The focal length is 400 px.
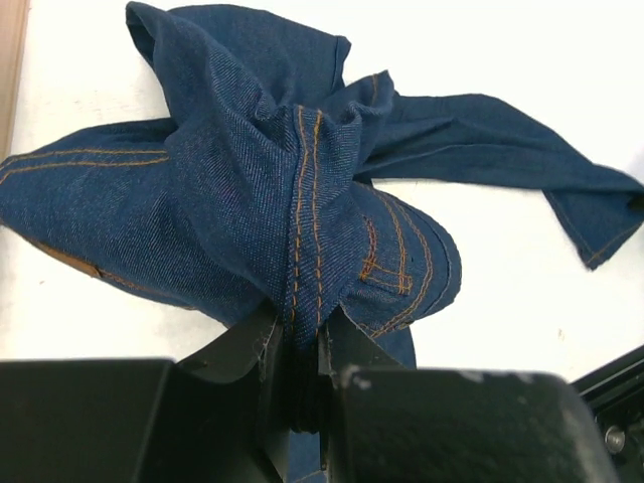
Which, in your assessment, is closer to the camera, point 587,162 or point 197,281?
point 197,281

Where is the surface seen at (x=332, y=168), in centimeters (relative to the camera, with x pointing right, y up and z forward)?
(0.4, 2.5, 12.8)

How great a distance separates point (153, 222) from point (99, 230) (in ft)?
0.072

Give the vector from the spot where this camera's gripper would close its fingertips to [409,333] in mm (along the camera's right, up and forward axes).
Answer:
(93, -69, 240)

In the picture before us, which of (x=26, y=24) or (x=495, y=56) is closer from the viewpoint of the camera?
(x=26, y=24)

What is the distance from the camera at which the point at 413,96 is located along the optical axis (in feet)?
1.341

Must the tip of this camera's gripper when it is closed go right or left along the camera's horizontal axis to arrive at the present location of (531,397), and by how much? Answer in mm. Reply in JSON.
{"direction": "right", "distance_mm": 23}

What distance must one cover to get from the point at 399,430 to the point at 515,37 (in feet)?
1.811

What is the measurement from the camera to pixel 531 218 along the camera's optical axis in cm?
44.8

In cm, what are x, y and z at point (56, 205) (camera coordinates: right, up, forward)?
(-10.1, 1.5, 15.1)

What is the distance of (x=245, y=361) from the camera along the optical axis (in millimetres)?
76

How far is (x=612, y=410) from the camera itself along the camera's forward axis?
45.6 cm

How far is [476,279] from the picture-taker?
42.0cm

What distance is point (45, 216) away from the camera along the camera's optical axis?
5.92 inches

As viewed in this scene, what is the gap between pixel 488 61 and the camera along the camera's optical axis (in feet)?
1.468

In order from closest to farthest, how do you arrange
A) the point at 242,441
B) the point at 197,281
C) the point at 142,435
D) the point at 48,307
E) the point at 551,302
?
the point at 142,435
the point at 242,441
the point at 197,281
the point at 48,307
the point at 551,302

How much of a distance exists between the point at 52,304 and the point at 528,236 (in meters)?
0.470

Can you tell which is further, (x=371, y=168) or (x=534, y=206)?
(x=534, y=206)

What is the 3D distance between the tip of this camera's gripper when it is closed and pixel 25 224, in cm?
11.2

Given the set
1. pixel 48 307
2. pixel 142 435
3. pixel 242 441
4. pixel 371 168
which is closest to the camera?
pixel 142 435

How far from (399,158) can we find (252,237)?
300mm

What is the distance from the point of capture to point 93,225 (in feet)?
0.481

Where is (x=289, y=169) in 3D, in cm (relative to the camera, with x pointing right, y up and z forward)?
(-1.0, 2.4, 12.4)

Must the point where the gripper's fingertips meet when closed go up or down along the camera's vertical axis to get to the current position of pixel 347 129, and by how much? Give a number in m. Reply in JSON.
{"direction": "up", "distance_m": 0.056}

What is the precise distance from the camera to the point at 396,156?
1.276 ft

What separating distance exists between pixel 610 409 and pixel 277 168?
52.9 cm

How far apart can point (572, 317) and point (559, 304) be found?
0.076ft
